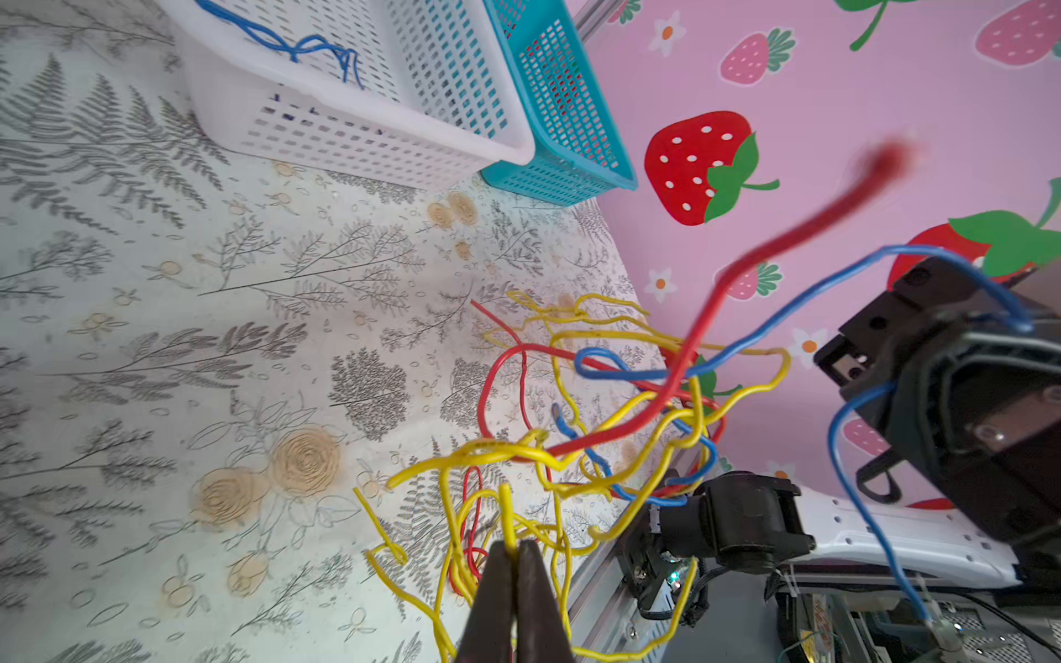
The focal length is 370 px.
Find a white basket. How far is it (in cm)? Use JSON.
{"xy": [432, 120], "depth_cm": 24.3}
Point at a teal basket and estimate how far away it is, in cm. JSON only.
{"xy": [580, 167], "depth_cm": 41.1}
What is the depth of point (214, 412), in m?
0.202
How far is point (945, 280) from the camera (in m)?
0.163
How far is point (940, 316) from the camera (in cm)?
11.2
